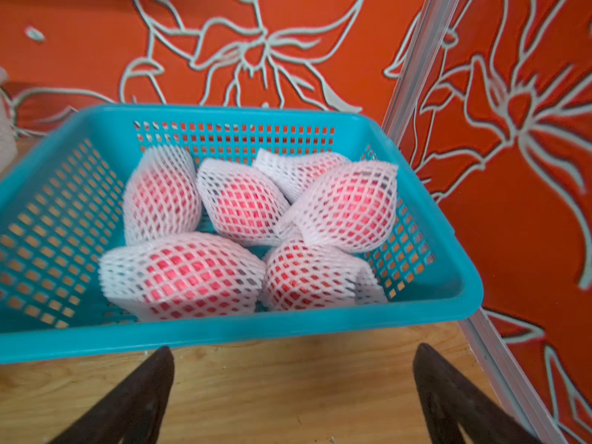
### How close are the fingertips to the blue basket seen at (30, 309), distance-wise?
22.5 centimetres.

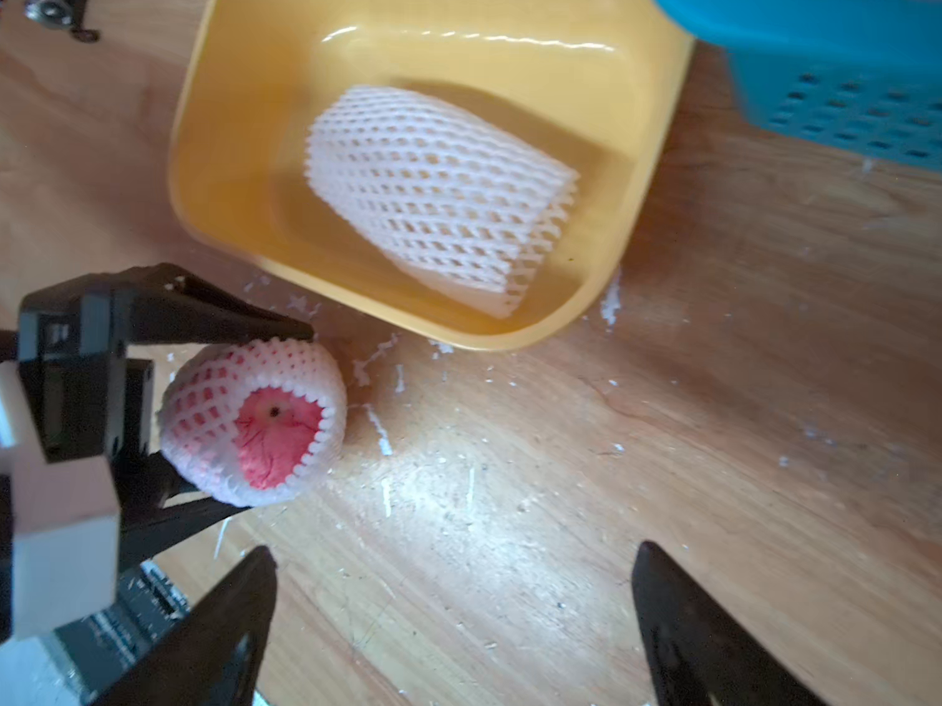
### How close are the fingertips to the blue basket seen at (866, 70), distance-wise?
13.3 centimetres.

